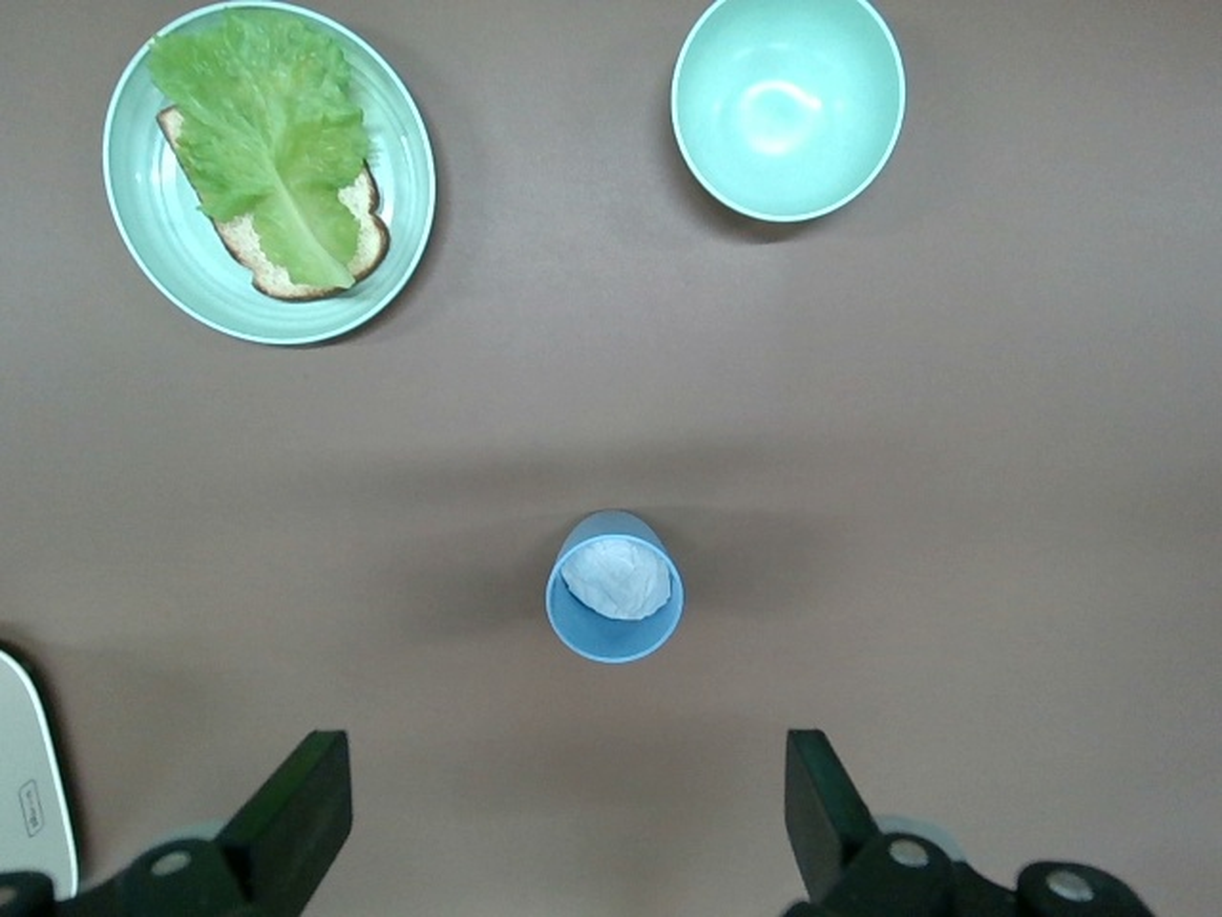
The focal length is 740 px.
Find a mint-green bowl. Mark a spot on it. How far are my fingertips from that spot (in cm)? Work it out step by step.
Where the fingertips would meet: pixel (570, 746), depth ≈ 16.4 cm
Mint-green bowl: pixel (787, 90), depth ≈ 46.5 cm
Forward = object depth − fingertip depth = 46.5 − 16.4 = 30.1 cm
Right of the fingertips ≈ 11.8 cm
Down from the fingertips ≈ -30.0 cm
Straight-line distance = √(forward² + right² + down²) = √(30.1² + 11.8² + (-30.0)²) = 44.1 cm
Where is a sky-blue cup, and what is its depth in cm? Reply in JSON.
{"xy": [600, 639], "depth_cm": 46.3}
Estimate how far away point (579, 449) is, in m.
0.517
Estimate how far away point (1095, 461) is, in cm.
52.9
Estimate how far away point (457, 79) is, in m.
0.469
